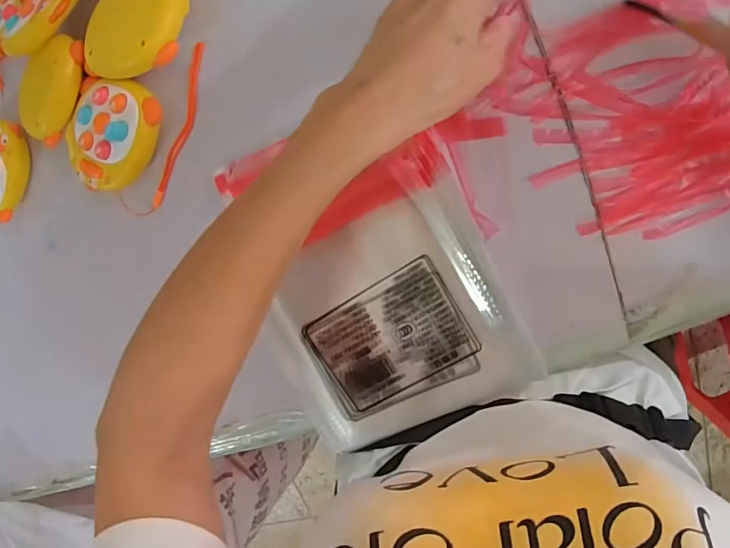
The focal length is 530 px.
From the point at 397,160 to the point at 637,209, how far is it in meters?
0.153

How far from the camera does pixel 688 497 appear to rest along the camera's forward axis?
177 mm

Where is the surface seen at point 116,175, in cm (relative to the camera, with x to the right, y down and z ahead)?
(-18.9, -7.8, 36.7)

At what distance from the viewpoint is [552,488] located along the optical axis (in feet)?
0.650

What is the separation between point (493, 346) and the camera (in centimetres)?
32.8

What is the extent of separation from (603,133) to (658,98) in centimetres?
4.3

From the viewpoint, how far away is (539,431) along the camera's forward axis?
0.260 meters

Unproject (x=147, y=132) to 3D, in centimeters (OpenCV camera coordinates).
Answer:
(-16.1, -10.6, 35.6)

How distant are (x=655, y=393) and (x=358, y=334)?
22.5 centimetres

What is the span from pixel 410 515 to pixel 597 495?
79 mm

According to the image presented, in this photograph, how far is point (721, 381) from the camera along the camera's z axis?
94.2 cm

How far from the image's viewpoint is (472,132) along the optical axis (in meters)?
0.313

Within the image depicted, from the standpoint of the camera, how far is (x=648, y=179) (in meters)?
0.295

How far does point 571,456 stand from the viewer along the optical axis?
8.68 inches

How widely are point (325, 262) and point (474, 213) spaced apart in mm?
133

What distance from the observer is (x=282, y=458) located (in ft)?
2.836

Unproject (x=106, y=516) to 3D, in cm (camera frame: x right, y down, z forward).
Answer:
(-12.9, 11.0, 21.5)
